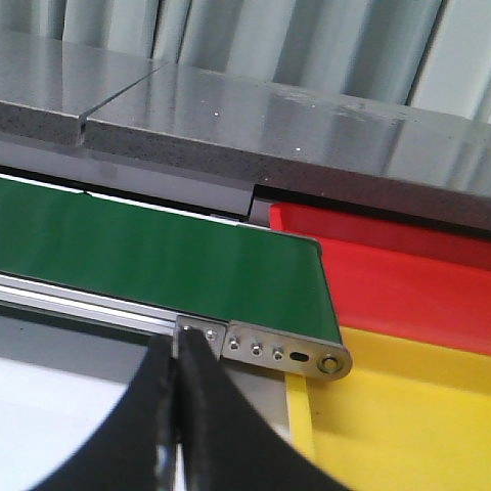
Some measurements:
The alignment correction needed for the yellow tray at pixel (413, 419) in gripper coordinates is 17.0 cm to the right and 18.4 cm down.
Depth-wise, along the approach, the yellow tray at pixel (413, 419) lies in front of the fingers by 20.0 cm.
